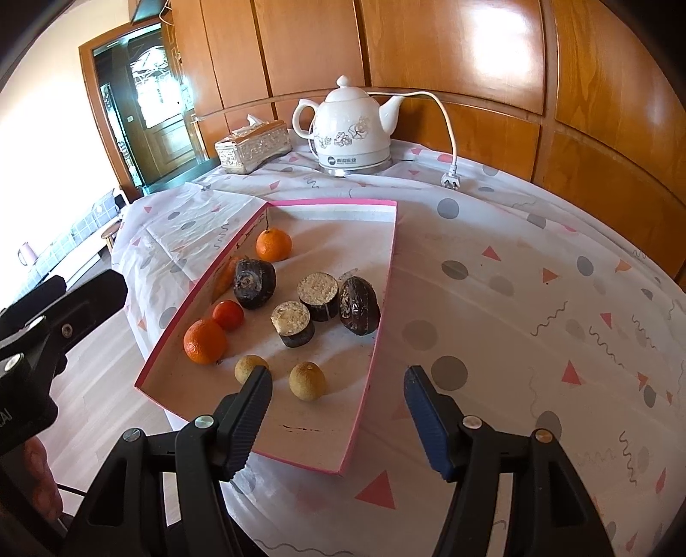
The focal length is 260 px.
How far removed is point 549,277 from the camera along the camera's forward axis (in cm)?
24.2

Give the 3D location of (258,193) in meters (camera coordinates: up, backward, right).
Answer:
(0.203, -0.463, -0.152)

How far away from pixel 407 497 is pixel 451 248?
25.8 cm

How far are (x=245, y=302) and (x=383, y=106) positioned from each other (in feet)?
1.366

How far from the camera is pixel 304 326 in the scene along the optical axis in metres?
0.204

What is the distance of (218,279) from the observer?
0.892ft

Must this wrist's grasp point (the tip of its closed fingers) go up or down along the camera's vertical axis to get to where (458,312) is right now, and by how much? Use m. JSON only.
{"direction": "up", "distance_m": 0.025}

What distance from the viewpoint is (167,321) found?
262 mm

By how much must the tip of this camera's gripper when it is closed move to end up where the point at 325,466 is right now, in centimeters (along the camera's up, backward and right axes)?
(-7.4, -2.0, -0.9)

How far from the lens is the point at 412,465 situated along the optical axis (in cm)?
14.5

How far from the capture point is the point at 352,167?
0.448 meters

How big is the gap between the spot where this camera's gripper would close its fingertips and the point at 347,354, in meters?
0.078

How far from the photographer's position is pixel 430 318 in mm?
223

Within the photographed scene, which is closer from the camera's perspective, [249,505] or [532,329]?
[249,505]

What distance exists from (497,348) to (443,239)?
153 millimetres

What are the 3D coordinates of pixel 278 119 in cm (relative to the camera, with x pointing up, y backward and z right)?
(58.9, -70.1, -19.4)

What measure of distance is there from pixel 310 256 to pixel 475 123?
40.2cm

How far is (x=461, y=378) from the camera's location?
0.600 feet

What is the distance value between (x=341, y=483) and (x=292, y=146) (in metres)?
0.747

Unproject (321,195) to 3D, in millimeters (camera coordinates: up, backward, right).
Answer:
(162, -390, -24)

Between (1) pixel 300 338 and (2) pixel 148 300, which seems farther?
(2) pixel 148 300

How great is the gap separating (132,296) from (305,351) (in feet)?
1.077

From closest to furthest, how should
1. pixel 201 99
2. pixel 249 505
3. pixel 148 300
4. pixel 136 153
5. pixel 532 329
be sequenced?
pixel 249 505
pixel 532 329
pixel 148 300
pixel 201 99
pixel 136 153

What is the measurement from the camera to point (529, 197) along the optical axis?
0.339m

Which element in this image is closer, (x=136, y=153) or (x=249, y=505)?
(x=249, y=505)

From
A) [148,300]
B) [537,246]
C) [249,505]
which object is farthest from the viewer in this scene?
[148,300]

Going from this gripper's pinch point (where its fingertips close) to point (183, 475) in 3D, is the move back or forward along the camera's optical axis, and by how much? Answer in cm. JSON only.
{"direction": "back", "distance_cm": 8.1}
